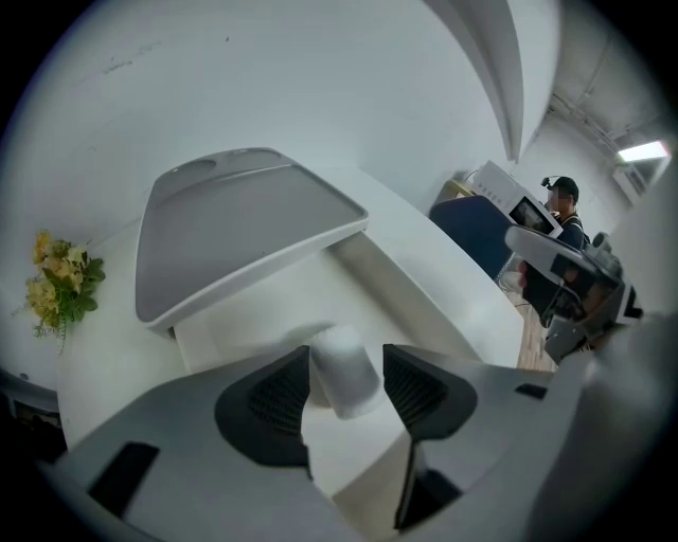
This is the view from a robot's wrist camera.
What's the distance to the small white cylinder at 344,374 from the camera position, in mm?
Close to 86 millimetres.
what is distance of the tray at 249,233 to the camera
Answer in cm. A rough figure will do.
10 centimetres or so.
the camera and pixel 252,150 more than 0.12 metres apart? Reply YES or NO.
YES.
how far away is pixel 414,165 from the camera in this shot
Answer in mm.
That's 590 millimetres.
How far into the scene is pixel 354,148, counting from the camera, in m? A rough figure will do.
Looks like 0.39 metres.
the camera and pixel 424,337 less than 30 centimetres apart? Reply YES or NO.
YES.
